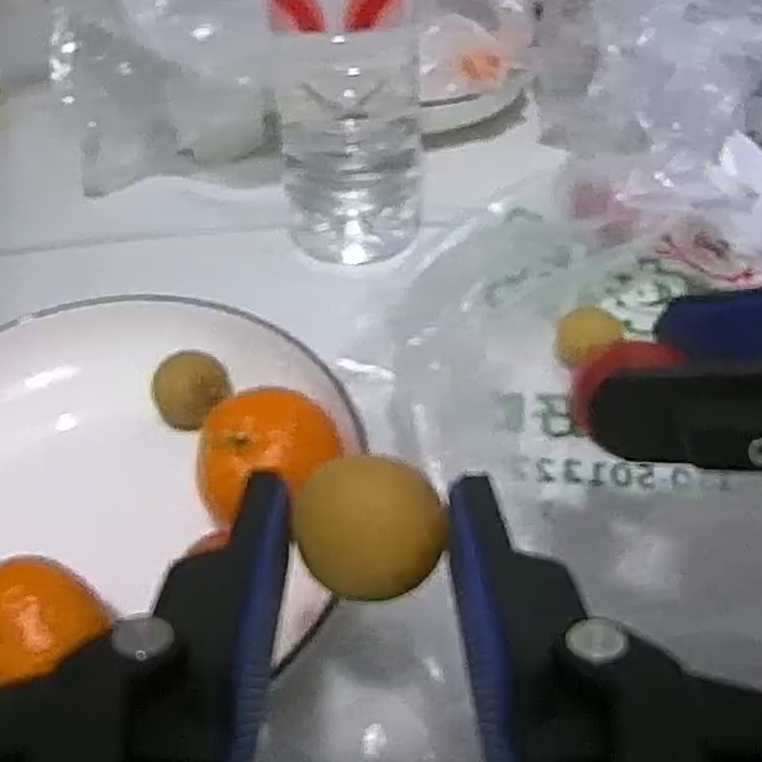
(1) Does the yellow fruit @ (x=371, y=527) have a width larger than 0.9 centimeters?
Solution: Yes.
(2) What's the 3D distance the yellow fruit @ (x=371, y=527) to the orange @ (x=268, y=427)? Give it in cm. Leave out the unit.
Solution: 9.9
